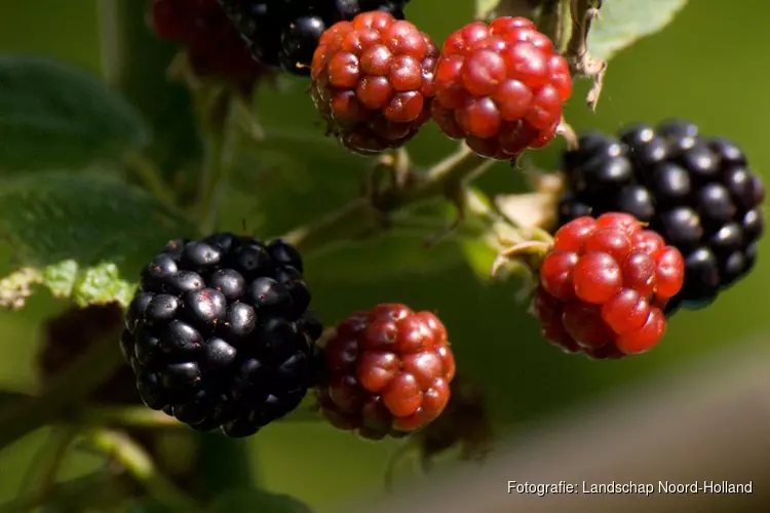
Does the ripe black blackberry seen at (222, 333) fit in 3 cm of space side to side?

yes

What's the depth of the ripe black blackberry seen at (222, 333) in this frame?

That's 15.8 cm.

